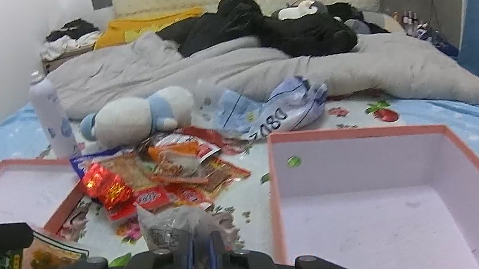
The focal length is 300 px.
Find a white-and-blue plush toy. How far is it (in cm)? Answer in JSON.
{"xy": [127, 120], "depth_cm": 60.4}
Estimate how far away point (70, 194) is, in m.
0.515
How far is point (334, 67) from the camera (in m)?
0.697
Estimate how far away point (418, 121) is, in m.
0.571
